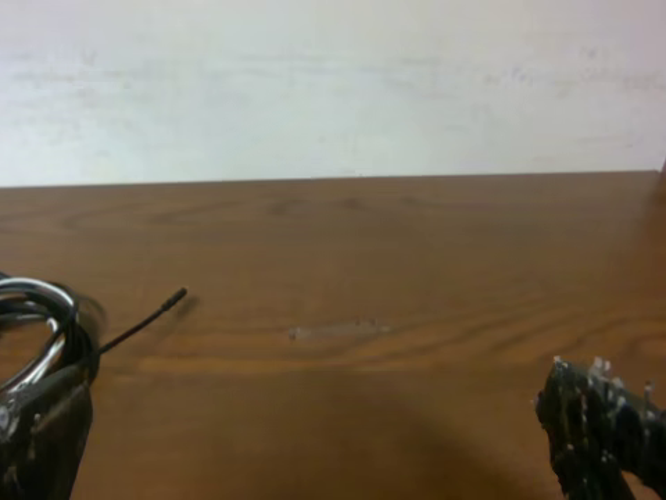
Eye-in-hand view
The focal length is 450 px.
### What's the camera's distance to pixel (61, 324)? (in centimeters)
30.6 centimeters

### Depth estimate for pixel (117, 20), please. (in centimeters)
49.1 centimeters

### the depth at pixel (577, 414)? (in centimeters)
8.7 centimeters

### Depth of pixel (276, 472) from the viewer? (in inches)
10.1 inches

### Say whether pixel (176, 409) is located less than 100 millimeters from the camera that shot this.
no

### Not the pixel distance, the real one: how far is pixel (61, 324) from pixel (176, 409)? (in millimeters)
104 millimeters

